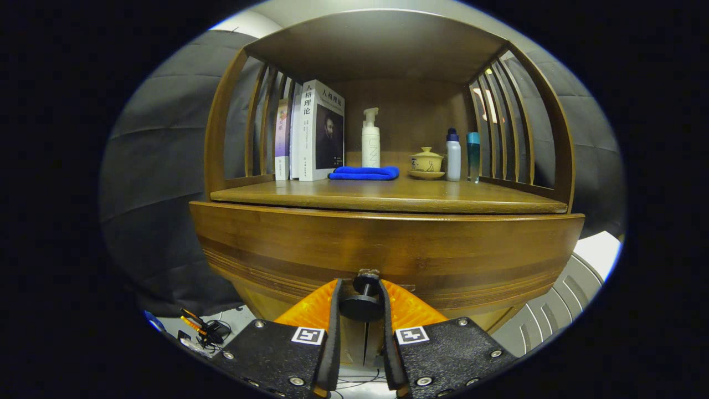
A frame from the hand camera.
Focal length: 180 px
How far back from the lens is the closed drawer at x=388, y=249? 13.6 cm
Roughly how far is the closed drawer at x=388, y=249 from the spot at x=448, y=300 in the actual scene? 9.2 cm
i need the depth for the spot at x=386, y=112 46.0 cm
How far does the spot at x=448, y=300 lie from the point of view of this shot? 13.7 cm
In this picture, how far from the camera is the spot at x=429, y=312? 8.1 cm
